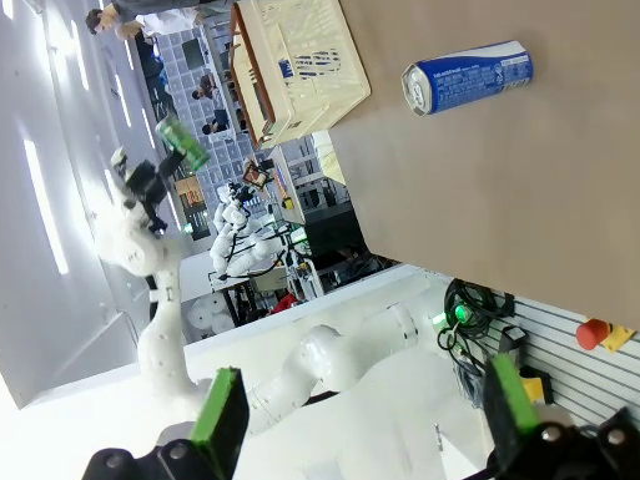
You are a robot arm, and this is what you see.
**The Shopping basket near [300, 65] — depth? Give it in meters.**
0.76 metres

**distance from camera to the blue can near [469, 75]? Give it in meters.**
0.38 metres

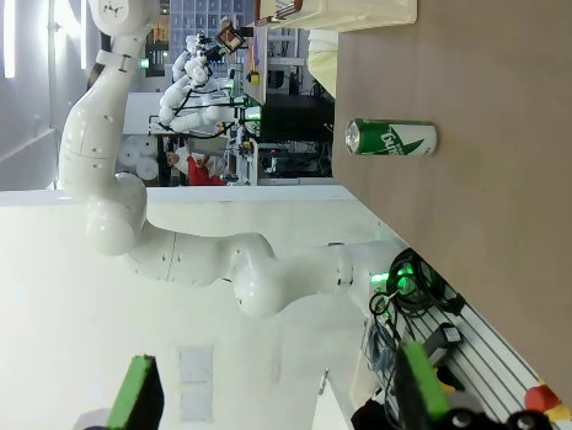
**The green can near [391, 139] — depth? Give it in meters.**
0.60 metres

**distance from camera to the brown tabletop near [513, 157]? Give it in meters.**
0.45 metres

